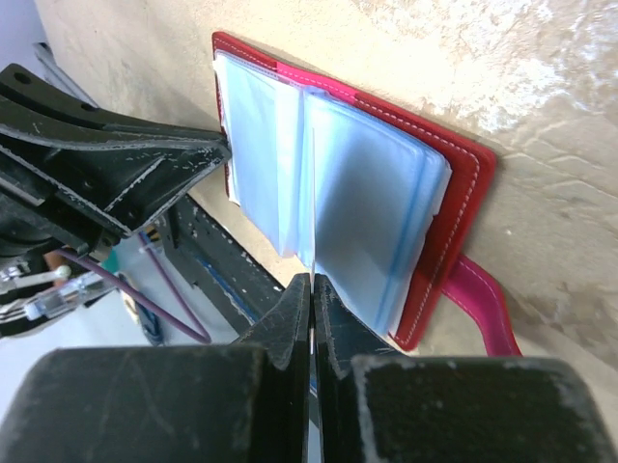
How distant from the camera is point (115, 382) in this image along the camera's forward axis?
0.03m

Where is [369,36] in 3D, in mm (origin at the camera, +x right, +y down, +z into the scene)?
(18, -69, 129)

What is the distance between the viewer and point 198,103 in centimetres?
24.2

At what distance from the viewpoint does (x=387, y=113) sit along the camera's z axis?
0.13 metres

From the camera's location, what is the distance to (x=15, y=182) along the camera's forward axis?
18.6 centimetres

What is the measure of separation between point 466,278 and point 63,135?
20.1cm

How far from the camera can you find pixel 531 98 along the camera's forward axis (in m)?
0.10

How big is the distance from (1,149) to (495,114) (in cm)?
21.7

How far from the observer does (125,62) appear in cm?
30.8

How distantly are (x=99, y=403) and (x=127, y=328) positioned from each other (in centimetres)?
295.4

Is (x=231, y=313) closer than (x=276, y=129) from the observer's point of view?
No

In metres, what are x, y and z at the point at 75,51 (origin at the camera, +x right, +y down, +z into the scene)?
(-0.260, -0.201, 0.405)

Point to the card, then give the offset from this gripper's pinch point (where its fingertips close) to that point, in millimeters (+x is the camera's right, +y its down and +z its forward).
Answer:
[313, 222], offset (0, -25, 36)

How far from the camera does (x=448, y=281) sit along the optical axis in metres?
0.14

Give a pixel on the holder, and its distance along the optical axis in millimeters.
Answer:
[463, 183], 120 millimeters

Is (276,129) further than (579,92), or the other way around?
(276,129)

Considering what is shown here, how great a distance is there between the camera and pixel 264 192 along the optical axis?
0.21m

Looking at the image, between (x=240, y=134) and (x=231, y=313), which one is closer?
(x=240, y=134)

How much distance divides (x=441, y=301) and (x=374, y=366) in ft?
0.43
